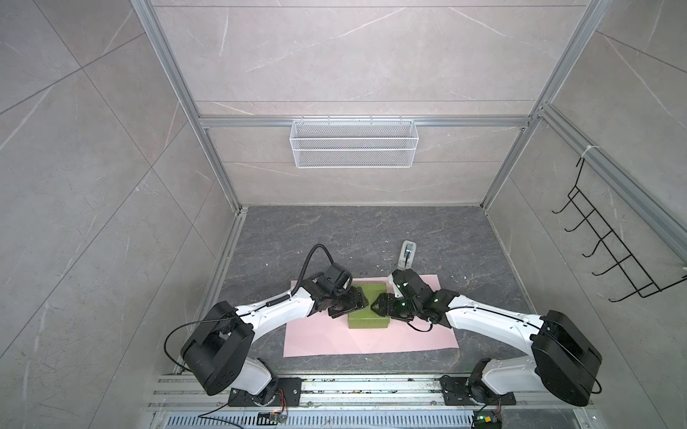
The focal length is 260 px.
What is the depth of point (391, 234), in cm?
112.7
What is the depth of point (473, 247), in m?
1.089
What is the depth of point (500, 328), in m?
0.498
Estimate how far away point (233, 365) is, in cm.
44.0
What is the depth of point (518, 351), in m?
0.830
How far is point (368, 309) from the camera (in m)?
0.827
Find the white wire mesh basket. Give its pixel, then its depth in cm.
(322, 147), 95.5 cm
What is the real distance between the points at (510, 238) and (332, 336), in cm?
83.6
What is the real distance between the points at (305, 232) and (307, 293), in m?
0.545
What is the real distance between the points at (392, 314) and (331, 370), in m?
0.262
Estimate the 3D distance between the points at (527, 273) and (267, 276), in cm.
99.6
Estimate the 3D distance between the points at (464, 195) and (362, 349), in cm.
84.4
